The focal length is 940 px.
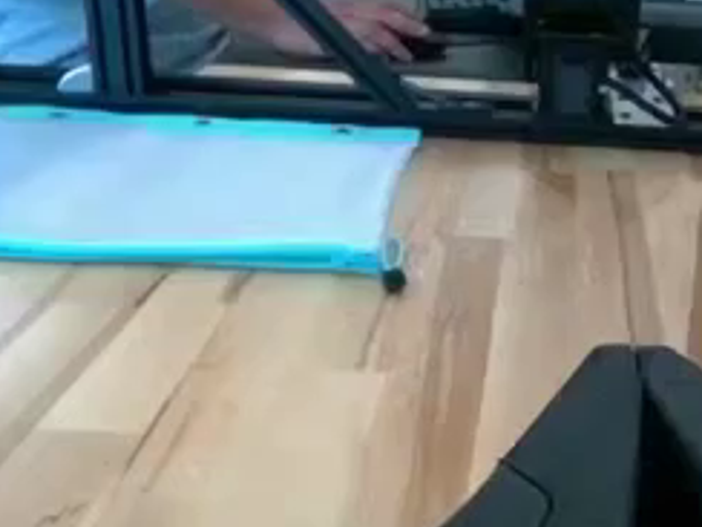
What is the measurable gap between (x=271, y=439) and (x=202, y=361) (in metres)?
0.071

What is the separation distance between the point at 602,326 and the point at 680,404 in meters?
0.378

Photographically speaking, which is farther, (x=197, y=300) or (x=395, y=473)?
(x=197, y=300)

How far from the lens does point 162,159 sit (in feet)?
2.171

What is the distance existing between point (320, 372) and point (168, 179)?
248mm

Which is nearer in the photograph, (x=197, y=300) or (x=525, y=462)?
(x=525, y=462)

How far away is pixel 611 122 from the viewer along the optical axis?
707mm

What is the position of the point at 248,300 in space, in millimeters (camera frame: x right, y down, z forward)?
(-48, 18, 490)

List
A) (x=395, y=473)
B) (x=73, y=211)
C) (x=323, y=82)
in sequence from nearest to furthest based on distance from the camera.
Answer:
(x=395, y=473) < (x=73, y=211) < (x=323, y=82)

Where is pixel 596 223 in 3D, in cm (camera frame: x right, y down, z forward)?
(15.4, -2.5, 56.7)

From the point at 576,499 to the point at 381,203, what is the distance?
522 mm

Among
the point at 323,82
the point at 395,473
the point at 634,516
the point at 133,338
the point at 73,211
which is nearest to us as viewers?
the point at 634,516

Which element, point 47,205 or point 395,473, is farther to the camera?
point 47,205

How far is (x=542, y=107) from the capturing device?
0.727 m

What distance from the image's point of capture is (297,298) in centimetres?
49.2

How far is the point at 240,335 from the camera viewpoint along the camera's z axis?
458 millimetres

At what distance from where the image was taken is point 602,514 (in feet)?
0.212

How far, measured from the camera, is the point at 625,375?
9.2 cm

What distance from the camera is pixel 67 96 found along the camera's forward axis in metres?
0.783

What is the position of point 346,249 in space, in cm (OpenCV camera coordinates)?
(0.0, -0.8, 52.4)

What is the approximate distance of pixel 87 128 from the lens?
2.377ft

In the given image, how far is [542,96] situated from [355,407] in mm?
404

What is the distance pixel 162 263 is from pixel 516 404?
22.4 centimetres
